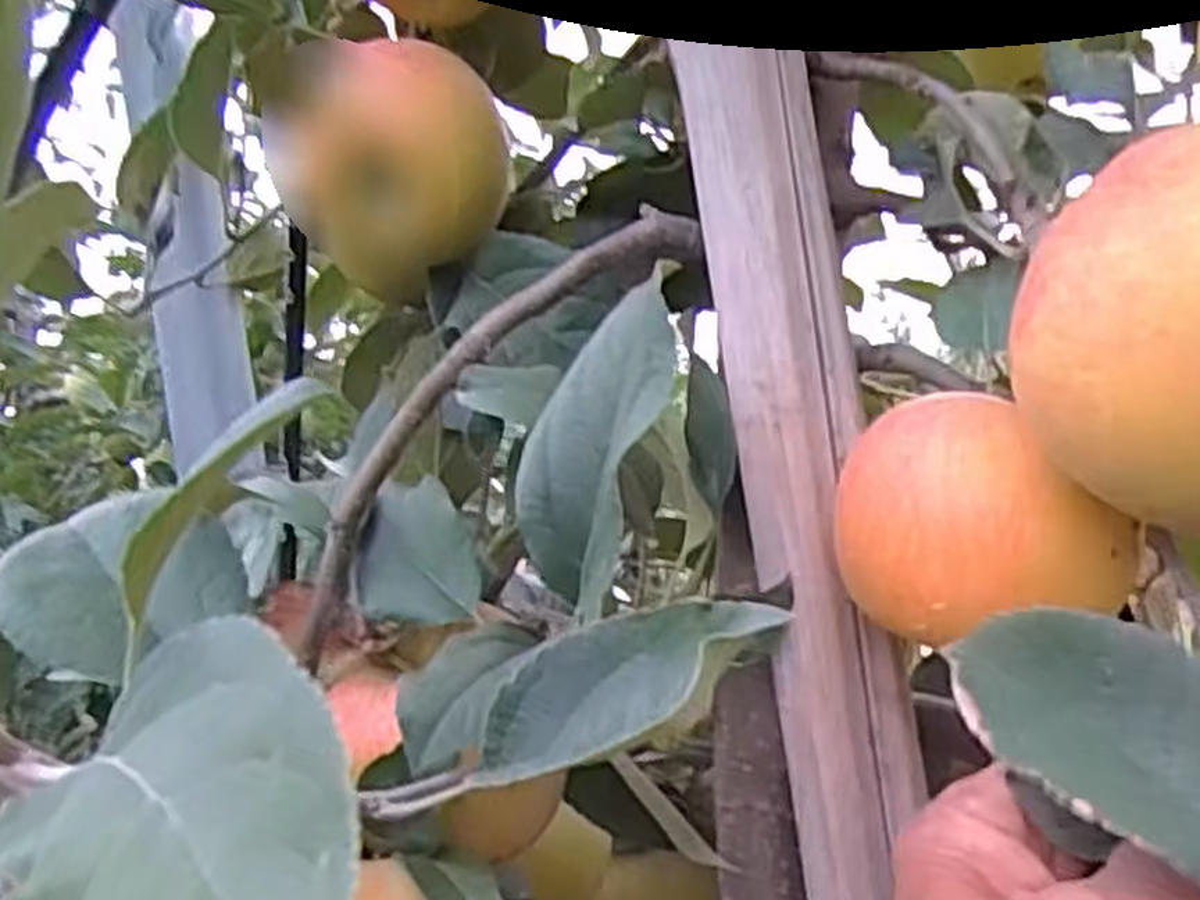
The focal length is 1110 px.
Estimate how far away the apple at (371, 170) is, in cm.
38.3
